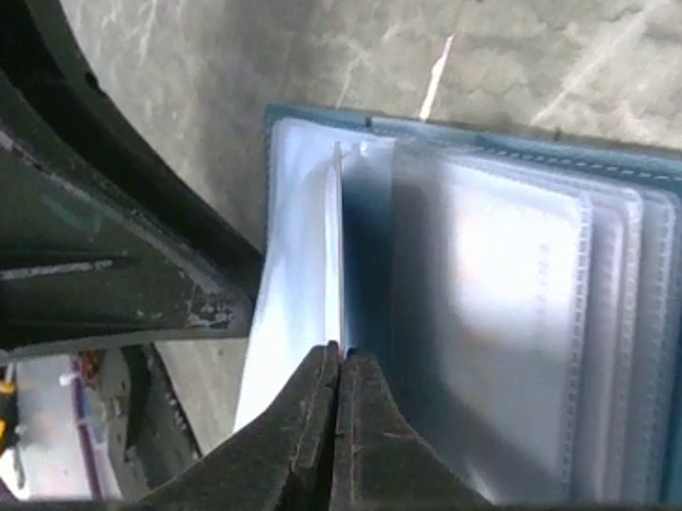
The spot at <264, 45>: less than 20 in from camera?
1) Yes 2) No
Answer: 1)
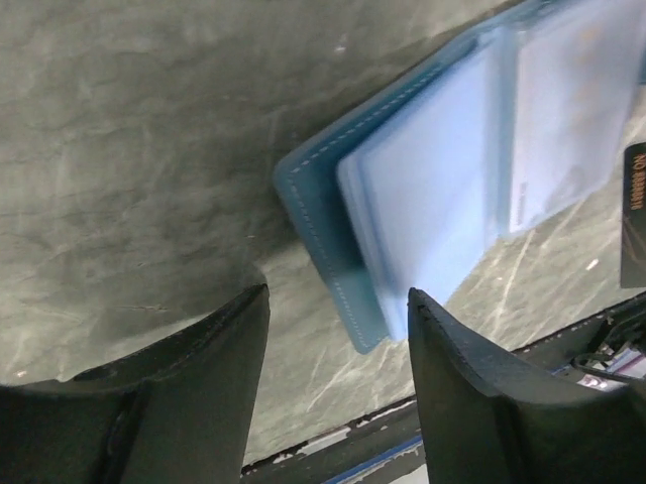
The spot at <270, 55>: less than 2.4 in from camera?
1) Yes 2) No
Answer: 2)
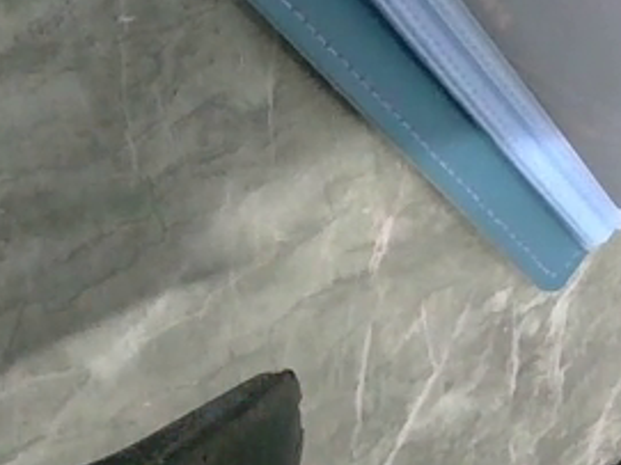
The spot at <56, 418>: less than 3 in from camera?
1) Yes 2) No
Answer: 2)
